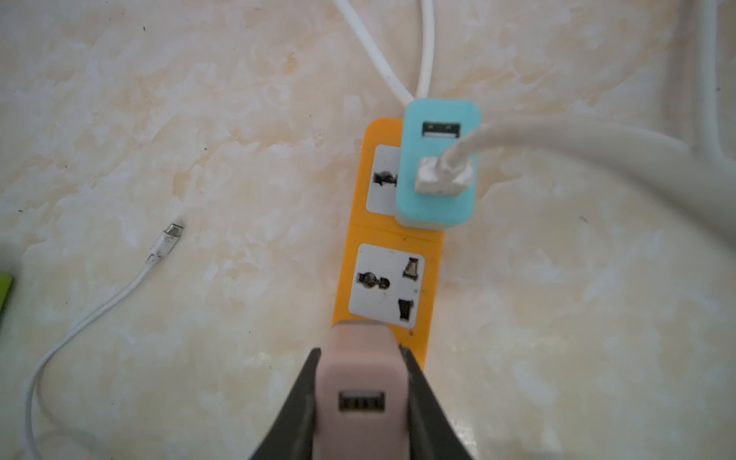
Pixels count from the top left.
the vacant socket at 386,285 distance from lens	0.123 metres
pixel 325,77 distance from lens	0.177 metres
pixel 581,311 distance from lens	0.142 metres
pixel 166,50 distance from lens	0.201 metres
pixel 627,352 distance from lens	0.137 metres
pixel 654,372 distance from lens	0.134 metres
